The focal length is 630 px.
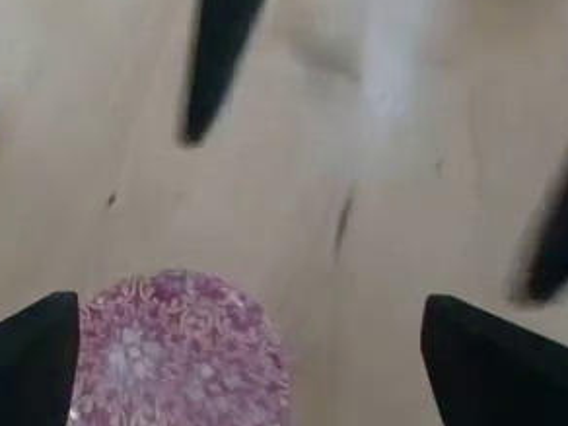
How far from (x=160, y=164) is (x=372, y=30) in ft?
0.438

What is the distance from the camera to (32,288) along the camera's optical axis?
0.210 m

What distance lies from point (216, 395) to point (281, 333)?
2.32 inches

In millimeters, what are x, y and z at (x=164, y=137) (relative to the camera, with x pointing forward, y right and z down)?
(259, -50, -32)

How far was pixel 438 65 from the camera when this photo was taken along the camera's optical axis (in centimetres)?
30.8

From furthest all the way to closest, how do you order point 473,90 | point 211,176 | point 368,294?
point 473,90 > point 211,176 > point 368,294

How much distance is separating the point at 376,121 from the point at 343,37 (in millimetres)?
55

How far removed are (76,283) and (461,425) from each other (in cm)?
15.3

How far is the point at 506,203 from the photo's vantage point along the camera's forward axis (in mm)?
264

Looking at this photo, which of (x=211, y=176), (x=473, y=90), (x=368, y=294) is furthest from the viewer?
(x=473, y=90)

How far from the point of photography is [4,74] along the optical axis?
268 mm

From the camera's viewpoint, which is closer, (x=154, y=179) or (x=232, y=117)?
(x=154, y=179)

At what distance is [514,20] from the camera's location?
335mm

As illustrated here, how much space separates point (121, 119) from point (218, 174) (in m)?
0.050

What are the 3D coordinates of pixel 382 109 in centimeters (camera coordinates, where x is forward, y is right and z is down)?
(28.5, 4.2, -4.5)

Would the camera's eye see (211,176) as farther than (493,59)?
No

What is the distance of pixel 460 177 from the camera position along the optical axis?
269 millimetres

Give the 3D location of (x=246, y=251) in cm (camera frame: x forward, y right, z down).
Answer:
(23.3, -1.5, 1.4)

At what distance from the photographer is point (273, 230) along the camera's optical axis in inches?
9.43

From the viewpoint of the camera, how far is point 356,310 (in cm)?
22.6

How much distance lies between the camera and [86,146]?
25.1 cm
